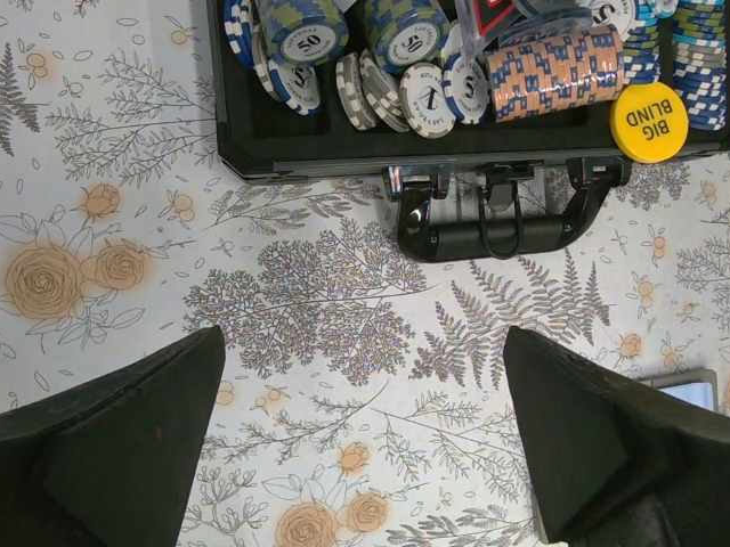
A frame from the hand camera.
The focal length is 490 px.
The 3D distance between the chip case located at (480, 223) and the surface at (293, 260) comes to 119 mm.
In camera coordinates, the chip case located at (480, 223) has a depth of 307 mm.
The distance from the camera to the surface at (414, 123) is 255 mm.
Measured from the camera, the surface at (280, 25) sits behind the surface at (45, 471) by 156 mm.
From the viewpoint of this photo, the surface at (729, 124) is 311 mm away.
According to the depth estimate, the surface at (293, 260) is 308 mm from the camera.
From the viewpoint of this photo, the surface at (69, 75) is 280 mm away.
